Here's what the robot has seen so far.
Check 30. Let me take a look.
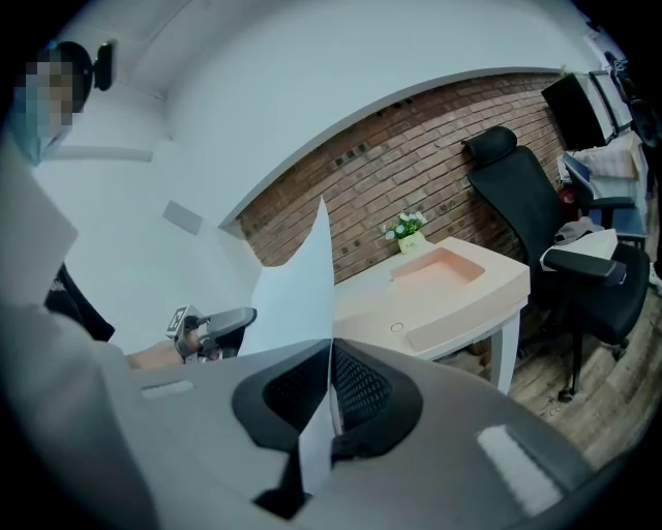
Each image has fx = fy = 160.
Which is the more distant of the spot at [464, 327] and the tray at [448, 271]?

the tray at [448, 271]

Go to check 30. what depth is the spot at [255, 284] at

~86.8 centimetres

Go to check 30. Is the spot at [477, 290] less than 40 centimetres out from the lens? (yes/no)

yes

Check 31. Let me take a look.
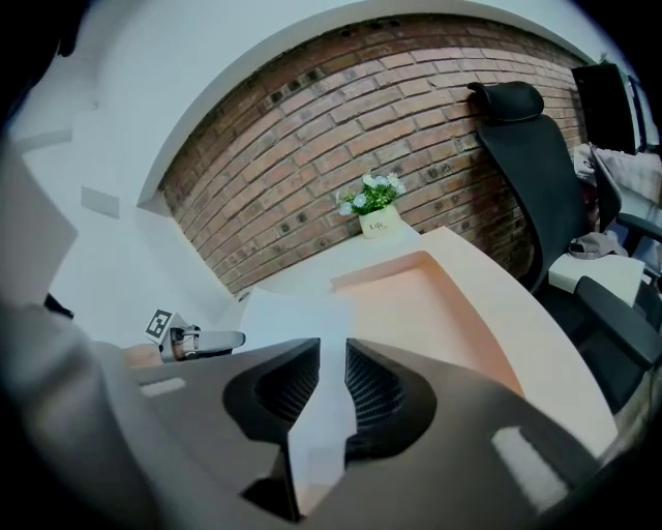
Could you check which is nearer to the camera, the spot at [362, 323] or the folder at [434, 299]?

the folder at [434, 299]

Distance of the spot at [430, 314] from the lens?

~18.6 centimetres

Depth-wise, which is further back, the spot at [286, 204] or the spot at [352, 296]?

the spot at [286, 204]

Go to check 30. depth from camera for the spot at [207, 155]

~65.1 centimetres

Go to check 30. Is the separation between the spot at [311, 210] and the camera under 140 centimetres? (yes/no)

yes

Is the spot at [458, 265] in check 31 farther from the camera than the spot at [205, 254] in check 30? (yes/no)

no

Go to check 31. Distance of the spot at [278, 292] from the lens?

~49.7 centimetres

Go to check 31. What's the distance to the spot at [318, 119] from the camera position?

~38.6 centimetres

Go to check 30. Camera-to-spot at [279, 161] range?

~62.2 centimetres

